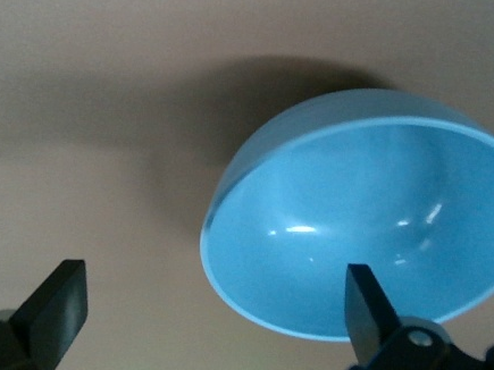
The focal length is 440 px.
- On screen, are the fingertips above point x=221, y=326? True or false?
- True.
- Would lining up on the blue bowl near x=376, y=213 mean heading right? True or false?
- True.
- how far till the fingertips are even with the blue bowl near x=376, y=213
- 0.062 metres.
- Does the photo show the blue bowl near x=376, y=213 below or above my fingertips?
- Above.
